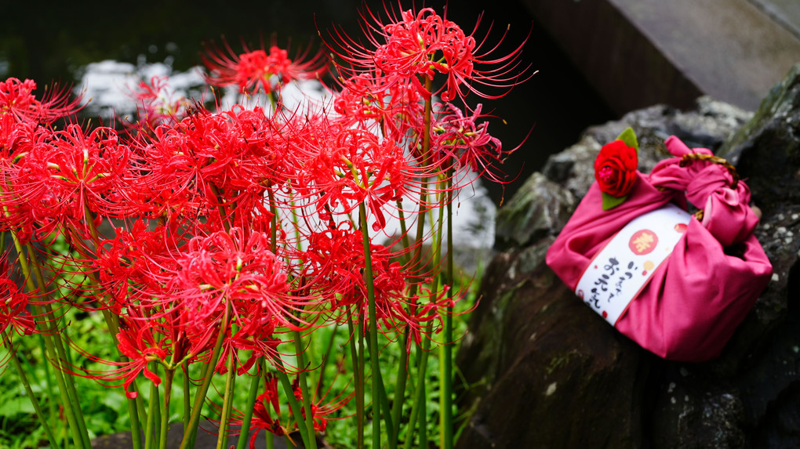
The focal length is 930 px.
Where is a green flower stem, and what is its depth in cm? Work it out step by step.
Pixel: (61, 350)
Edges: (29, 243), (88, 447)
Size in the image = √((88 − 29)² + (447 − 243)²) = 212 px
Real size ≈ 15.5 cm
Distance = focal length × real size ÷ size in the image = 930 × 15.5 ÷ 212 = 68.0 cm
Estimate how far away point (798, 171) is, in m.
0.954
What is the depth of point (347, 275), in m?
0.612
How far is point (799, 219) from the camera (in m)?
0.921
